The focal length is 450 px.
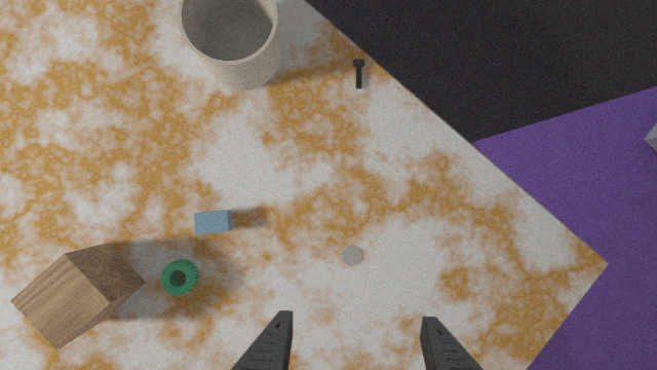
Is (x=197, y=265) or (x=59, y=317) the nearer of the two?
(x=59, y=317)

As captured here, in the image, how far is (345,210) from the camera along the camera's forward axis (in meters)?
0.425

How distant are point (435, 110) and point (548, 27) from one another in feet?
2.004

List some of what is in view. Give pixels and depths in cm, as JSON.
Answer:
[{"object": "mug", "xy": [233, 39], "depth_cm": 41.8}, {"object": "gear", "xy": [171, 281], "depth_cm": 40.1}, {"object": "block", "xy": [213, 222], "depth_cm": 39.0}, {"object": "bolt", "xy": [358, 72], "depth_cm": 42.1}, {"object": "coin", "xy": [351, 255], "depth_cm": 42.2}]

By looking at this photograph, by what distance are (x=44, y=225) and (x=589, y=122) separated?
142.3 centimetres

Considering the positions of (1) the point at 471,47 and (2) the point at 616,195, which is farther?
(2) the point at 616,195

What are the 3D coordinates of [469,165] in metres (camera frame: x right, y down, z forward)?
(0.136, -0.018, 0.434)

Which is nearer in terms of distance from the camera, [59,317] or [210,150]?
[59,317]

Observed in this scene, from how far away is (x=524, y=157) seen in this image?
4.373ft

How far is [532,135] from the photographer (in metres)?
1.336

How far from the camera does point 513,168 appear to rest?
1330 mm

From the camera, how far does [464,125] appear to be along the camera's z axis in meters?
1.244

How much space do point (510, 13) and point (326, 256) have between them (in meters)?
0.543

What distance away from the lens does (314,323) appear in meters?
0.421

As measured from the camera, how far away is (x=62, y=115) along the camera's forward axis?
1.343ft

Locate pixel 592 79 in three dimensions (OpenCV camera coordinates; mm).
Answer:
(422, -168, 717)

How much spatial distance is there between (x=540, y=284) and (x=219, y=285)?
1.009 ft

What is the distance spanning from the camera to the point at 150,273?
1.350 ft
